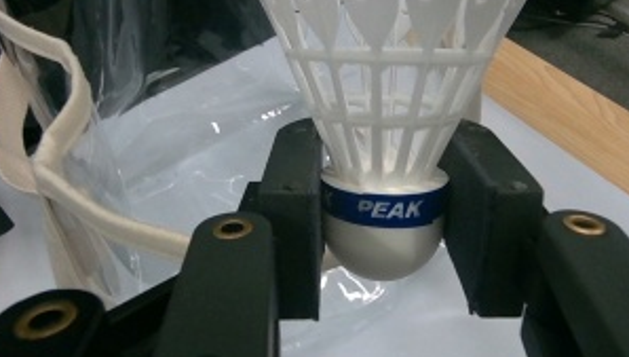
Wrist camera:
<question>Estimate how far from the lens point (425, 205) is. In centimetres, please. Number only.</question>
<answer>9.0</answer>
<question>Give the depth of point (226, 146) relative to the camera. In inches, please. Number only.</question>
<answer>16.8</answer>
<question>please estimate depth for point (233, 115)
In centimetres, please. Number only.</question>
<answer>44.6</answer>
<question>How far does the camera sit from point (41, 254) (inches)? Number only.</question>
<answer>15.3</answer>
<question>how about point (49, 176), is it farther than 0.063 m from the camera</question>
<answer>Yes.</answer>
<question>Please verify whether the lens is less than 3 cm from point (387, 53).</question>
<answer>No.</answer>
